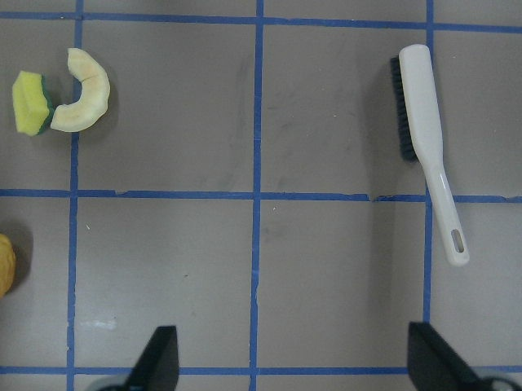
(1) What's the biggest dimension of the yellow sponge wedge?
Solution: 7.9 cm
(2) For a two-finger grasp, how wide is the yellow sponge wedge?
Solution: 4.7 cm
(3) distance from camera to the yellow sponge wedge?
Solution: 46.7 cm
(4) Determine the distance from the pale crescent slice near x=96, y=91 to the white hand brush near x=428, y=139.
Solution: 42.2 cm
